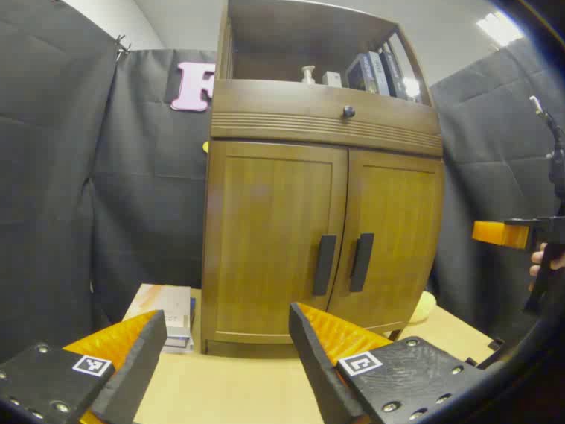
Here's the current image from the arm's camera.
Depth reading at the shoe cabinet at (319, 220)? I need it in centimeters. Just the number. 36.2
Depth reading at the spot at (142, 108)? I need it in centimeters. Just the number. 76.4
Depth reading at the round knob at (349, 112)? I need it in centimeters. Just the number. 33.9
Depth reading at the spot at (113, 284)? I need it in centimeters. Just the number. 78.2
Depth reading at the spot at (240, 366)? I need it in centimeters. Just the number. 37.7
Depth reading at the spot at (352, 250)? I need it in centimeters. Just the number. 37.1
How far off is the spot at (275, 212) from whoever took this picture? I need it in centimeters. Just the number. 35.1
